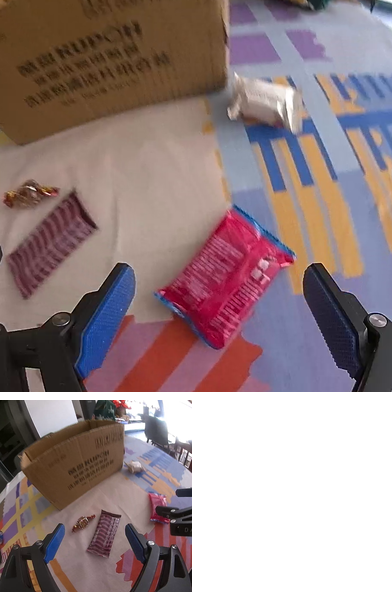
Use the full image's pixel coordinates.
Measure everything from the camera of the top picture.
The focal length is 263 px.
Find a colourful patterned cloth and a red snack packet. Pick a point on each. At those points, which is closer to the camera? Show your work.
Colourful patterned cloth: at (365, 177), depth ≈ 19.5 cm
Red snack packet: at (226, 285), depth ≈ 15.3 cm
Comparison: 15.3 < 19.5
Closer to the camera: red snack packet
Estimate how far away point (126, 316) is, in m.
0.161
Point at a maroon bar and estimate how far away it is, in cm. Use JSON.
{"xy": [52, 241], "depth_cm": 17.6}
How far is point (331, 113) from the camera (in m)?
0.221
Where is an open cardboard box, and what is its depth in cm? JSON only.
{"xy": [105, 36], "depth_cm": 14.7}
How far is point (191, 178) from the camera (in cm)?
20.0
